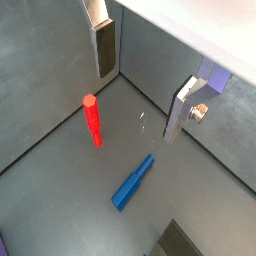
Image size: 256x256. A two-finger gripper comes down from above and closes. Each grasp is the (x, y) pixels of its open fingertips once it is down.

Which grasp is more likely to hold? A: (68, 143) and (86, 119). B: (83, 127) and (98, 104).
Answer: B

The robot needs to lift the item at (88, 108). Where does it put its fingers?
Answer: [[80, 120], [104, 112]]

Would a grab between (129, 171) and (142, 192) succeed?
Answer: Yes

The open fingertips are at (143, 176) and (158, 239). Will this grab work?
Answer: No

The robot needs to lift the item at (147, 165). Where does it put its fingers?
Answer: [[126, 172], [143, 192]]

